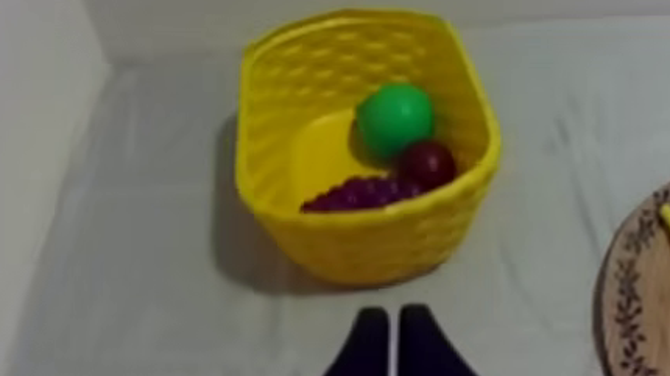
- distance between the yellow basket seen at (x=370, y=231) and the small red fruit seen at (x=427, y=163) (centimetres): 13
- depth to the green fruit seen at (x=394, y=117) (centimetres): 52
- the yellow basket seen at (x=370, y=231) depth from viewpoint (centimetres): 38
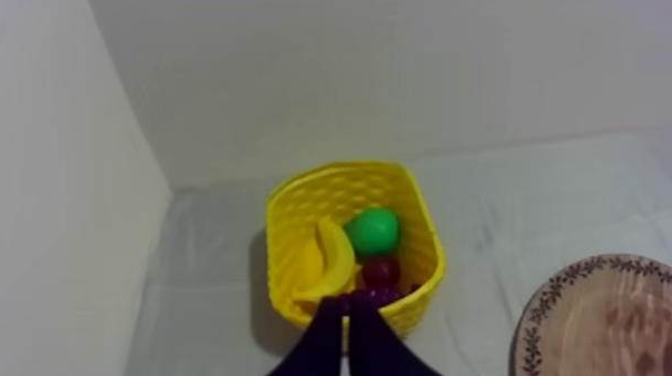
- distance between the yellow plastic basket seen at (x=282, y=248) and the spot at pixel (x=128, y=336) (centimetres): 26
- depth to the spot at pixel (x=128, y=336) (centimetres): 52
- the spot at pixel (x=596, y=245) depth from viewpoint (centimetres): 51
